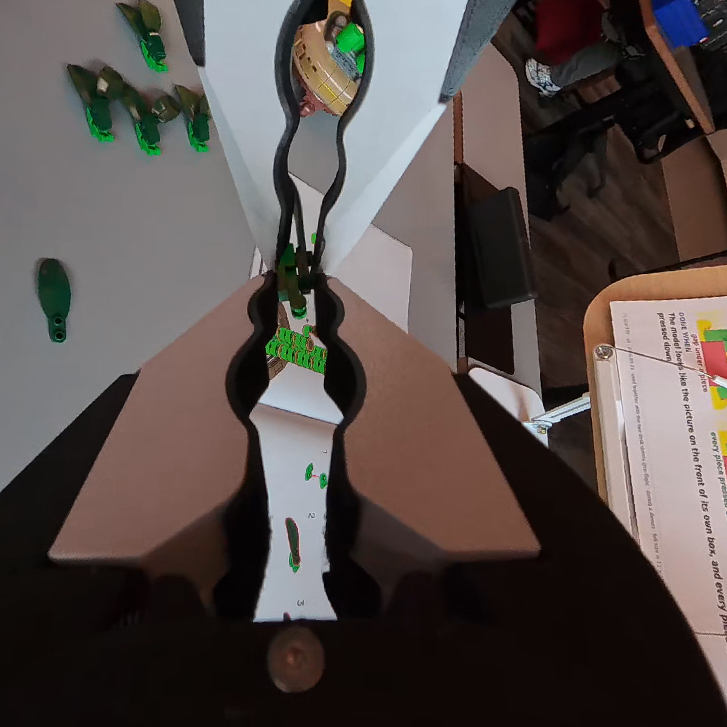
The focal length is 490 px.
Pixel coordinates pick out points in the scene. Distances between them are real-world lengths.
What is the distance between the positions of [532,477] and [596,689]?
0.029 m

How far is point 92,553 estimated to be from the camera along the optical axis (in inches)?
2.47

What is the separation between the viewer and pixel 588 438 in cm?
249.1

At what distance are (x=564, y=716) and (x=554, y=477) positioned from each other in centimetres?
3.4

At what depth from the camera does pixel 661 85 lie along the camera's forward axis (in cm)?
206.6

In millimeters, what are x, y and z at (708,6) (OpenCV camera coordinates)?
(1225, -1294, 1805)

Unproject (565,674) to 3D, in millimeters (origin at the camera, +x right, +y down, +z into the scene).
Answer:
(20, 31, 55)

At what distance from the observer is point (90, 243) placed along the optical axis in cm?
26.8

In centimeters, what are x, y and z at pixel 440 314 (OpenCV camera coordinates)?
(7.7, -5.5, 52.0)

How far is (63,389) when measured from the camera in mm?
249

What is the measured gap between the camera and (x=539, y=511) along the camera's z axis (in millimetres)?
75

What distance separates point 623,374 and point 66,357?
40.6 centimetres

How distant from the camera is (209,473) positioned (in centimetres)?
7.5

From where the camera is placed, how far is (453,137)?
605 millimetres

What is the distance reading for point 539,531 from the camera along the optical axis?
0.072 metres
